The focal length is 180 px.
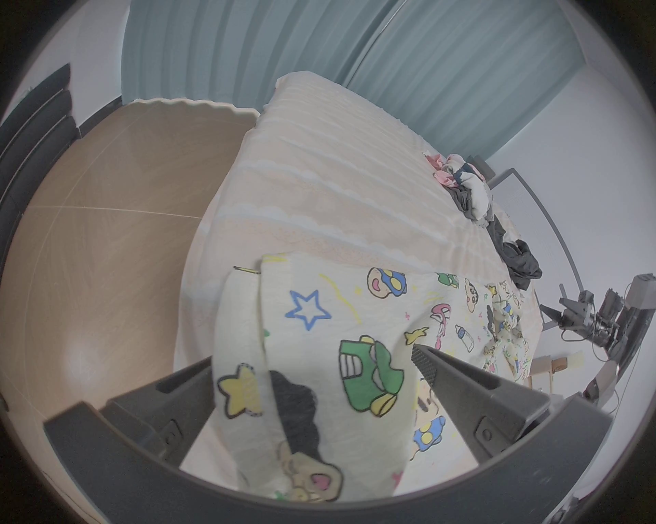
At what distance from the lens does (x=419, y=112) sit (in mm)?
1046

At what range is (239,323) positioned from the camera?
0.08 m

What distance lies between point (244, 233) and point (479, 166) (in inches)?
92.88

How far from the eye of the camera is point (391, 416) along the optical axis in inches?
2.84

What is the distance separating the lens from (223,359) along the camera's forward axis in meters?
0.06

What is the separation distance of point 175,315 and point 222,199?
1.423ft

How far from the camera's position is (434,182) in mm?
461

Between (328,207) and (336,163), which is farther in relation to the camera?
(336,163)

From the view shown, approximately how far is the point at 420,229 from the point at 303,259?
0.749 ft

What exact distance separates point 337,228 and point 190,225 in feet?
1.93

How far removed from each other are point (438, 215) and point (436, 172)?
31.1 cm

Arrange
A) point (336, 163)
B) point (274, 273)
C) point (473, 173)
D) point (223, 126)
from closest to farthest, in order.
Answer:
point (274, 273)
point (336, 163)
point (473, 173)
point (223, 126)

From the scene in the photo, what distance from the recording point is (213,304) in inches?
4.13

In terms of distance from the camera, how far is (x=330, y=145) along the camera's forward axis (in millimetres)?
269

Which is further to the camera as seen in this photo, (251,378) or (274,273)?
(274,273)

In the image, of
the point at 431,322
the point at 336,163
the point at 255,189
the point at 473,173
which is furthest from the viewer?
the point at 473,173

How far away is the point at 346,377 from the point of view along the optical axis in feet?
0.26

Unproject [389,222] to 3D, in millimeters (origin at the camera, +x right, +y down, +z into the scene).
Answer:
(83, -53, 228)

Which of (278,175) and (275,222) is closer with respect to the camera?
(275,222)

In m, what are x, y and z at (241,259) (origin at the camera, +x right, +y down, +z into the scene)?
(-0.065, -0.002, 0.124)

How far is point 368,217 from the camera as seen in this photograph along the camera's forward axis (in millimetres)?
212

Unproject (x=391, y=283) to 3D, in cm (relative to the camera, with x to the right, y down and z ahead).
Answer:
(5.7, 1.9, 15.4)

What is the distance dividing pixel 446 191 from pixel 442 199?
118 mm
